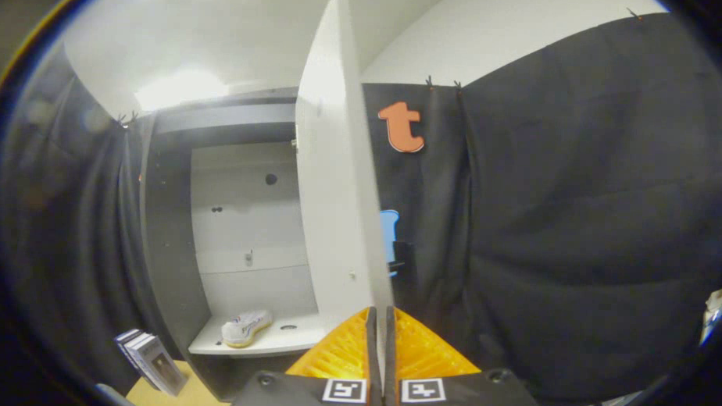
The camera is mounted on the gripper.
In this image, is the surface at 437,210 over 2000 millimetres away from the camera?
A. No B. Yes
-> A.
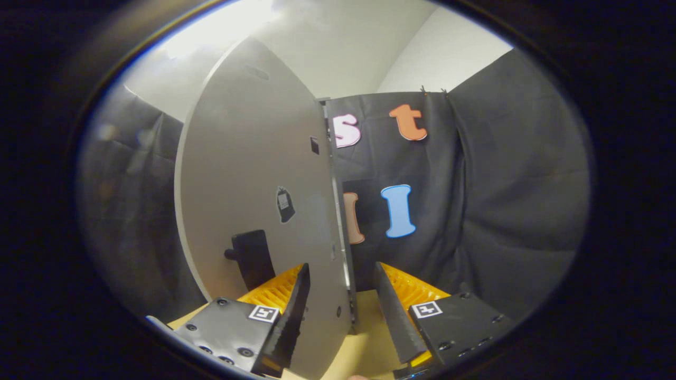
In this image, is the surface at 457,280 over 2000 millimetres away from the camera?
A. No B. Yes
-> A.
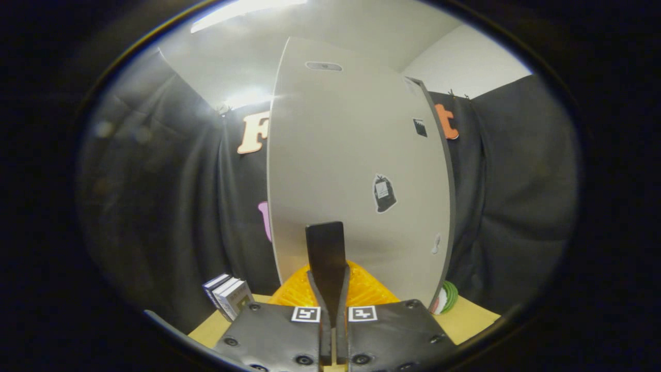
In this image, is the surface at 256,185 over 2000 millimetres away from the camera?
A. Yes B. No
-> B.
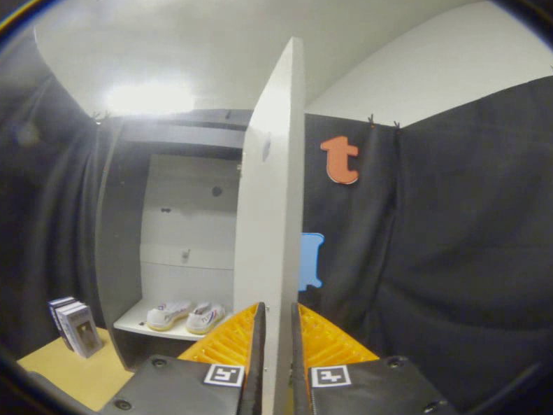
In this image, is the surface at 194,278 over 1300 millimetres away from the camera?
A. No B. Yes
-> A.
